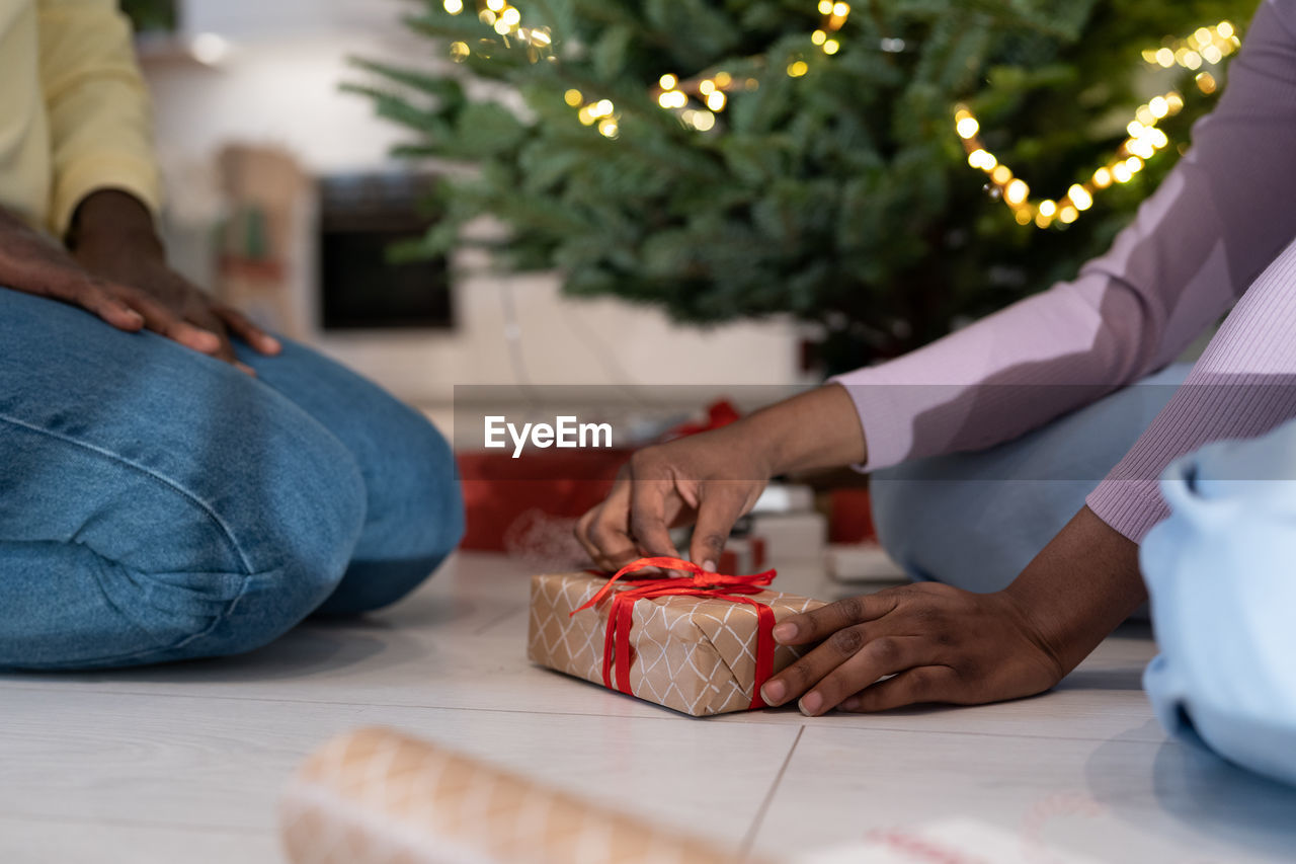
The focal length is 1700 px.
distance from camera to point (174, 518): 978 millimeters.
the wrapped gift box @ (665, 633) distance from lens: 946 millimeters.
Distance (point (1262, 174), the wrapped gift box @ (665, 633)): 529 millimeters.
